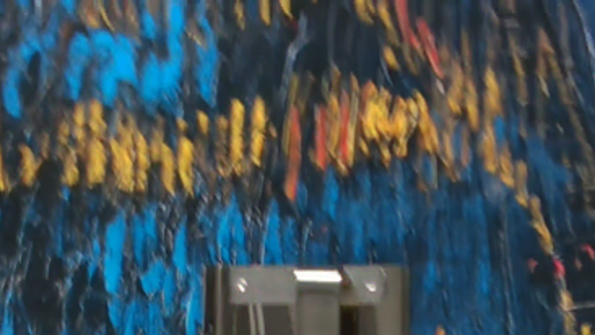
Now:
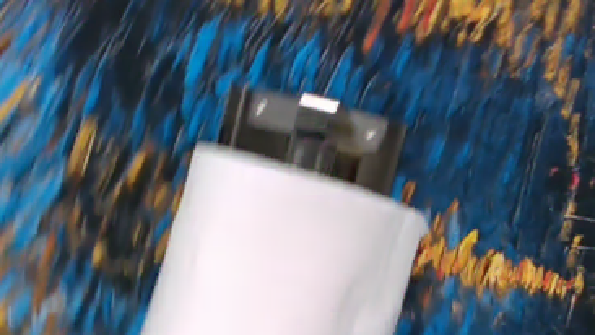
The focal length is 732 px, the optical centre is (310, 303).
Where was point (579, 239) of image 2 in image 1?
[588, 330]
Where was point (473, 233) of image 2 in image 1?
out of view
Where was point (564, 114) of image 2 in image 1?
[522, 202]
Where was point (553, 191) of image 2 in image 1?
[540, 286]
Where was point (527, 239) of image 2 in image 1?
out of view
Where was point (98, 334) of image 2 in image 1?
out of view
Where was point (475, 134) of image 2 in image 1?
[436, 251]
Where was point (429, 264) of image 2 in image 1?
out of view
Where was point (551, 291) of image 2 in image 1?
out of view
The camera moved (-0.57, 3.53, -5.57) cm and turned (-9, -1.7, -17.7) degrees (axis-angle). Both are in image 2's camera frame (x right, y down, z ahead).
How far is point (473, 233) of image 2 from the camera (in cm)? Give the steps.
Same point in image 1: out of view, so can't triangulate
Depth ~ 42.2 cm
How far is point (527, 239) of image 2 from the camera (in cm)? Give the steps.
Same point in image 1: out of view, so can't triangulate
Depth ~ 42.0 cm
